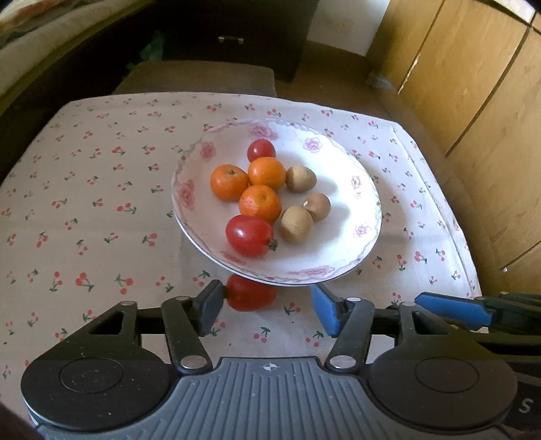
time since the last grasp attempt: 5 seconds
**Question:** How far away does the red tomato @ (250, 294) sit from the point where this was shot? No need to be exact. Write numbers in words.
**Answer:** Six inches.

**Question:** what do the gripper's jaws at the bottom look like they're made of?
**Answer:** they look like black plastic, with some bluish parts at the tips.

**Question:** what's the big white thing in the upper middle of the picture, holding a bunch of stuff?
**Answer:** a bowl with pink flowers on it

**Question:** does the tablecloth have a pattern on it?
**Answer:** yes, it does

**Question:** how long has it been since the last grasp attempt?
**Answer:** it's been 5 seconds since the last grasp attempt.

